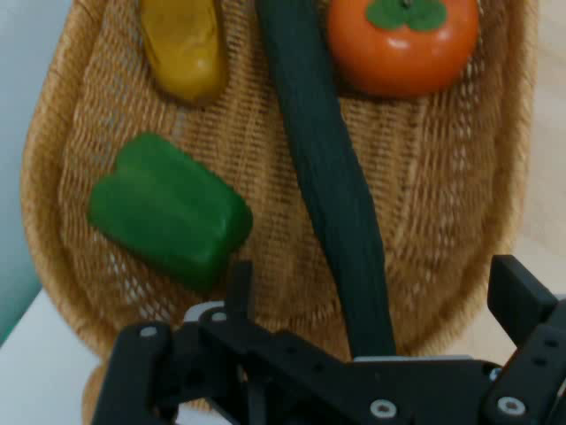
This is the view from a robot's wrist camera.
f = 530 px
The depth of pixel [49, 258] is 28.1 centimeters.
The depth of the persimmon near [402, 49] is 29.6 centimeters.
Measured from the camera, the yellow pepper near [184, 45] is 31.9 centimeters away.
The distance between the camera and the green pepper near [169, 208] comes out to 28.2 centimeters.
